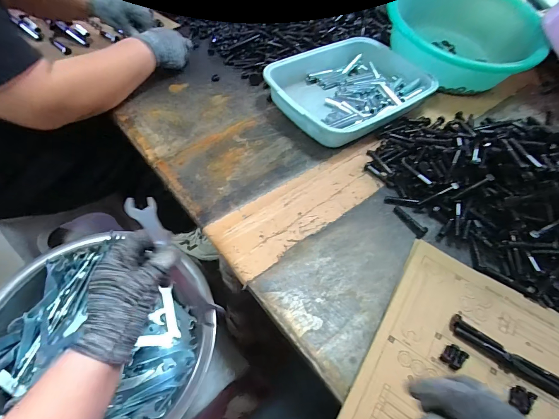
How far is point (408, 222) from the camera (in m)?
0.474
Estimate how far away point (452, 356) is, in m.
0.354
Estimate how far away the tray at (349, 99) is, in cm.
65.7
